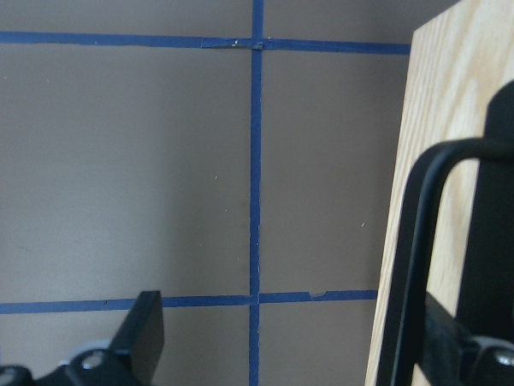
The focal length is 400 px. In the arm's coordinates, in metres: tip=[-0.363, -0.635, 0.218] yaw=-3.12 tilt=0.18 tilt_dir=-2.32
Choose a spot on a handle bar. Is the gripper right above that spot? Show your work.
Handle bar: pixel (410, 257)
Spot straight below the gripper: (241, 228)
Offset right in the picture ≈ 0.034 m
Offset up in the picture ≈ 0.024 m, ignoring height (the point only appears below the landing spot because of the viewpoint)
Picture right, in the arm's axes = (cos(yaw), sin(yaw)) = (cos(-3.12), sin(-3.12)) = (-1.000, -0.022)
Picture up, in the arm's axes = (-sin(yaw), cos(yaw)) = (0.022, -1.000)
Move = offset right × picture right + offset up × picture up = 0.034 × (-1.000, -0.022) + 0.024 × (0.022, -1.000) = (-0.033, -0.025) m
Target = tip + move = (-0.363, -0.635) + (-0.033, -0.025) = (-0.396, -0.660) m
Length of the move = √((-0.033)² + (-0.025)²) = 0.041 m
Lined up (within 0.02 m)? 0.041 ≥ 0.02, so no
